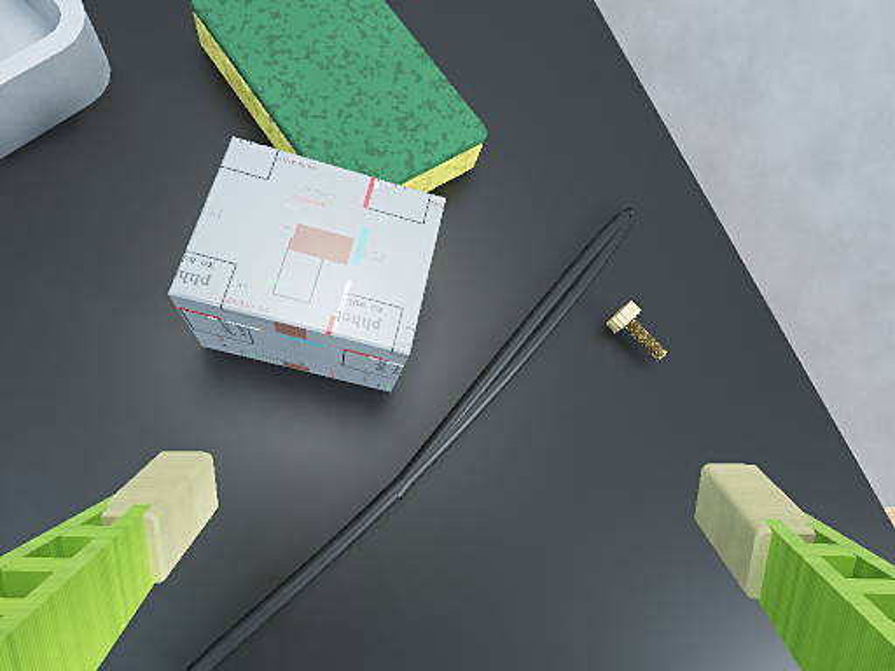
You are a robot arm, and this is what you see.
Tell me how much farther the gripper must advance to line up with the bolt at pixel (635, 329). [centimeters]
Around 13.3 cm to go.
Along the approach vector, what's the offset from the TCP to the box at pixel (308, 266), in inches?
About 2.9 in along the axis.
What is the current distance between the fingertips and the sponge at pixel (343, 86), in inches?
7.1 in away.
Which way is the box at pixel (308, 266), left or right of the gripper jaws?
That's left.
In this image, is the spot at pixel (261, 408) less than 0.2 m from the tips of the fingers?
Yes.
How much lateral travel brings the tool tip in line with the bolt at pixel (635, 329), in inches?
2.9 in to the right or so.
